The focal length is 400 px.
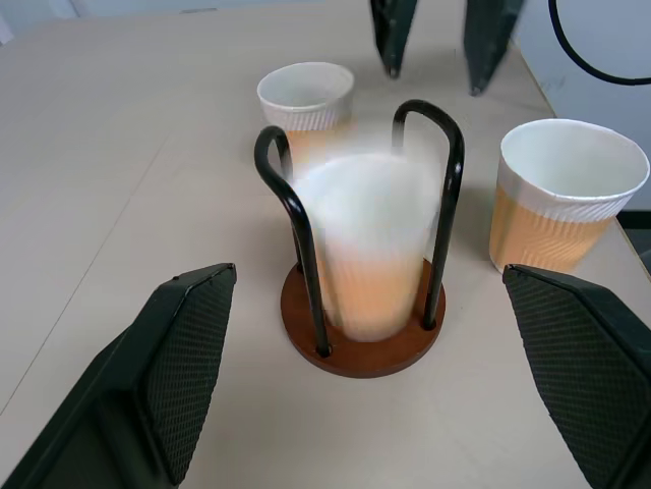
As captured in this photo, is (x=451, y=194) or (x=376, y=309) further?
(x=376, y=309)

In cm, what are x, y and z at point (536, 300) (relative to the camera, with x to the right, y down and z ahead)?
(4.7, 1.2, 8.8)

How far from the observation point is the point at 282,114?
289mm

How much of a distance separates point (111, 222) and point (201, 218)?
8.2 cm

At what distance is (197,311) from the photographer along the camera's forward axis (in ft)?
0.257

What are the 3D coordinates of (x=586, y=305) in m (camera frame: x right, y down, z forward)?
(0.047, 0.011, 0.071)

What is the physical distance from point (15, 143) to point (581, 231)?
0.546 meters

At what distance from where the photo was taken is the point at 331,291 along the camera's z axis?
21.0 cm

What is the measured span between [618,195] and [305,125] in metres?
0.199

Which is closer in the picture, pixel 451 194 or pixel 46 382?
pixel 451 194

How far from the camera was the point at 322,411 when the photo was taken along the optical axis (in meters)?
0.220

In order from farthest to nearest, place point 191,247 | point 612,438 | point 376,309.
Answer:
point 191,247 → point 376,309 → point 612,438

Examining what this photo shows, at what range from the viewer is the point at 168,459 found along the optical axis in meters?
0.066

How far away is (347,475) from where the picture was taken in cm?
19.9

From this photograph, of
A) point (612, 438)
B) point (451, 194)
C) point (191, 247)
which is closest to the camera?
point (612, 438)

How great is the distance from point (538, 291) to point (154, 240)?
297 millimetres

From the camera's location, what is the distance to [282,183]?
0.154 meters

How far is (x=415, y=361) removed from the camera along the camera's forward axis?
0.751 feet

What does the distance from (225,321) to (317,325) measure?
0.117 m

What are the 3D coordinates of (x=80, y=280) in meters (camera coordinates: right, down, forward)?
(-0.187, 0.026, 0.300)

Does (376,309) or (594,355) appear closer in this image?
(594,355)

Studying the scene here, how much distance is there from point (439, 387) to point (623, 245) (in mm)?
168

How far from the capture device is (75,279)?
0.301 metres
